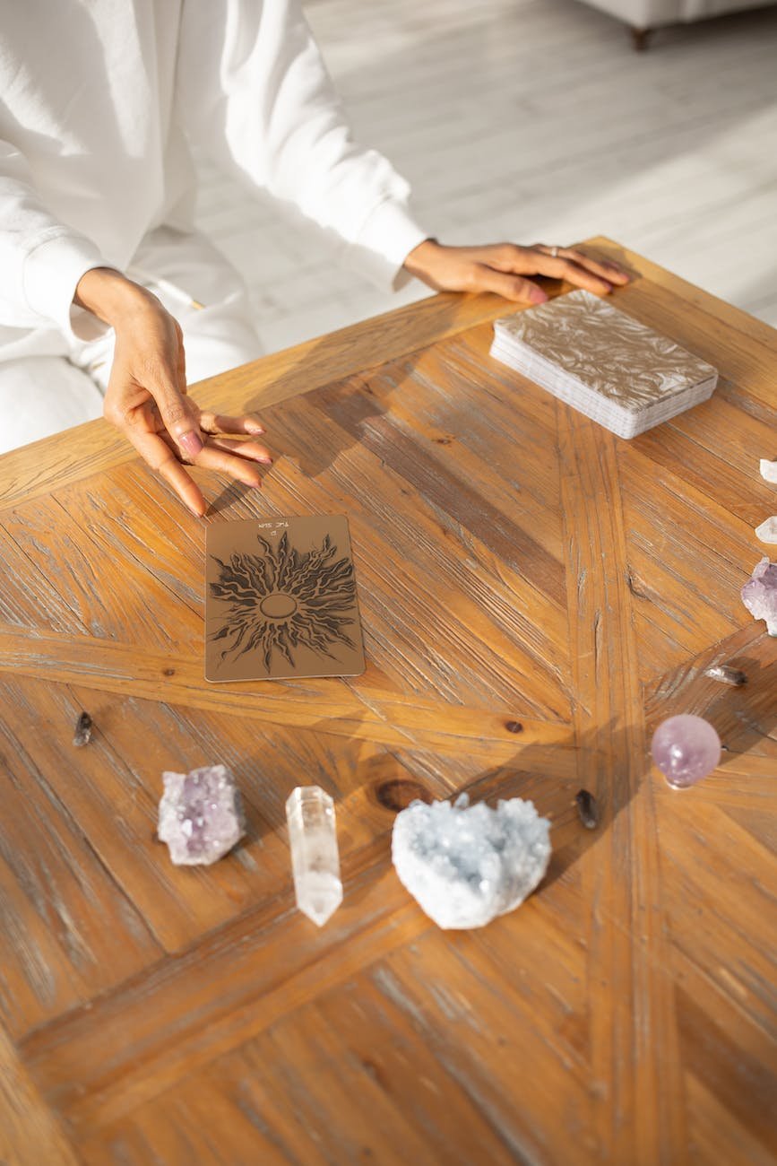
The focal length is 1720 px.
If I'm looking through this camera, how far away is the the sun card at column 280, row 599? 918mm.
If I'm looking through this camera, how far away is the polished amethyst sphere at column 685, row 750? 809mm.
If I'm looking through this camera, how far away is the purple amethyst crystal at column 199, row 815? 789mm.
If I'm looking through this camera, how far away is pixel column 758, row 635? 902mm.
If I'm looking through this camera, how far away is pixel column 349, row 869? 794mm.
